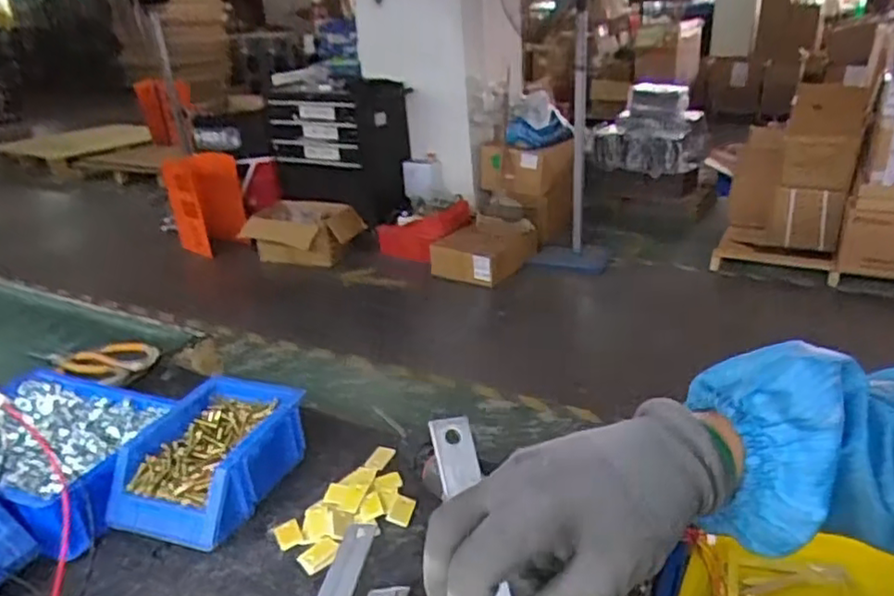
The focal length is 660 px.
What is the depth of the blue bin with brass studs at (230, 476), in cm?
58.3
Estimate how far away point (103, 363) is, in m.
0.791
